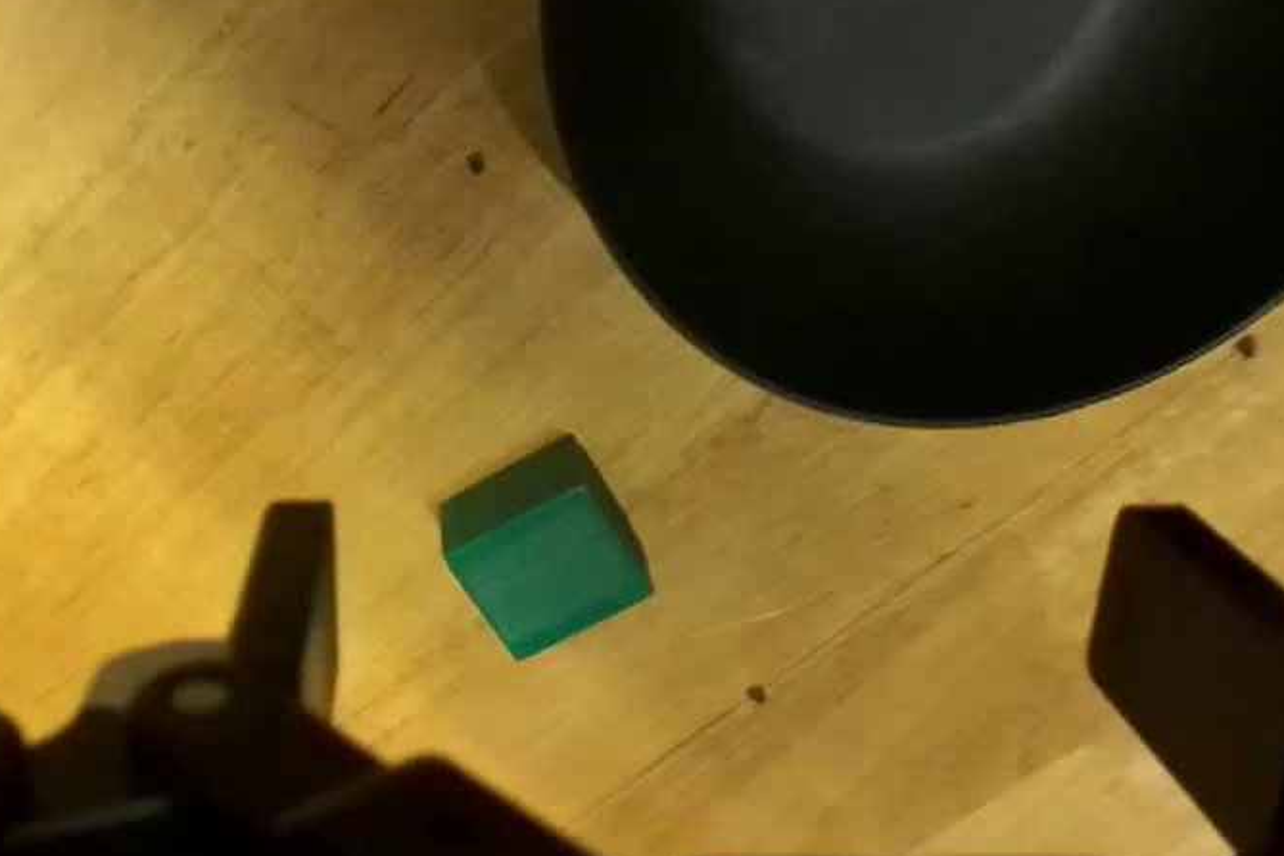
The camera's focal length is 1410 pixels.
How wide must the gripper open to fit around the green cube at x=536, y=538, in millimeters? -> 45 millimeters
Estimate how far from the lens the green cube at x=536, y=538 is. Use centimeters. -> 36.0 centimeters
